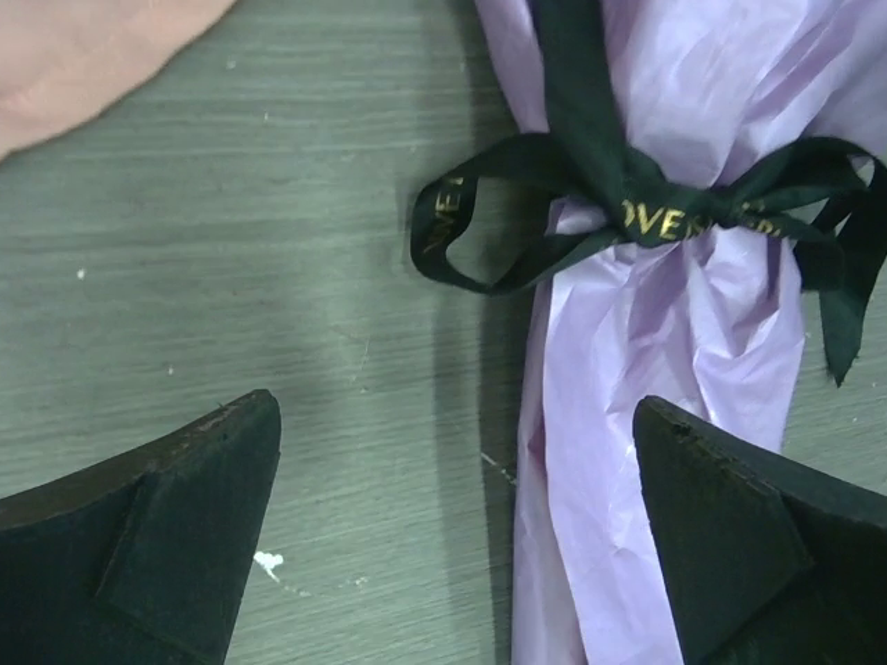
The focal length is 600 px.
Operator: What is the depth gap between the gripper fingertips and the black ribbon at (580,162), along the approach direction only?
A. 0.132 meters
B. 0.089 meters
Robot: B. 0.089 meters
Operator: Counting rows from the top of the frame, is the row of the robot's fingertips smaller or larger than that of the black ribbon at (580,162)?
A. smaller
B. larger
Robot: B. larger
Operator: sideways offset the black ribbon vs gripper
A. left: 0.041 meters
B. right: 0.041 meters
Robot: B. right: 0.041 meters
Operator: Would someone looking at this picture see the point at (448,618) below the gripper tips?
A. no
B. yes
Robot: B. yes
